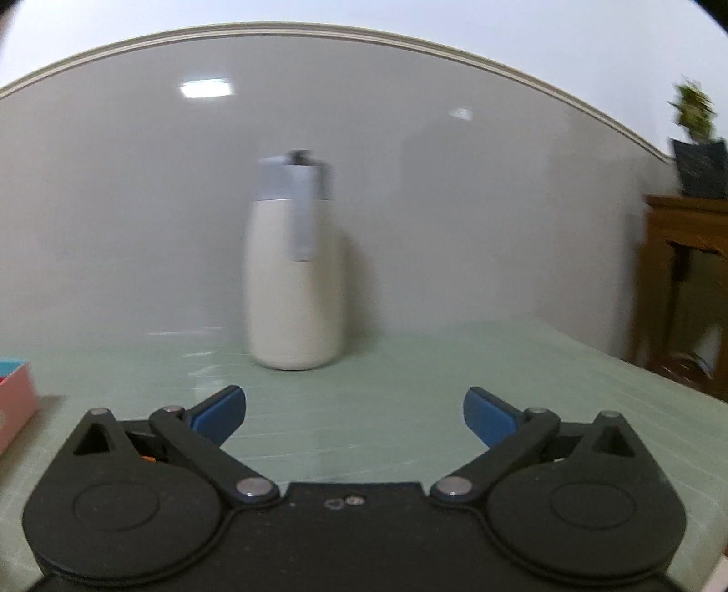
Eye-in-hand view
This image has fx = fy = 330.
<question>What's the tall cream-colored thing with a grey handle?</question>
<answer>a thermos jug</answer>
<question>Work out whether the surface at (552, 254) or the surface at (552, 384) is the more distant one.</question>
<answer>surface at (552, 254)</answer>
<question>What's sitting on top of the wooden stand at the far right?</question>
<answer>a potted plant</answer>
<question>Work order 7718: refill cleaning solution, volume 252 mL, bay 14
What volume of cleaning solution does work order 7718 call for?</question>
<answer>Work order 7718 calls for 252 mL of cleaning solution.</answer>
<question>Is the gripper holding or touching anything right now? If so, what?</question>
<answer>nothing, jaws are open and empty</answer>
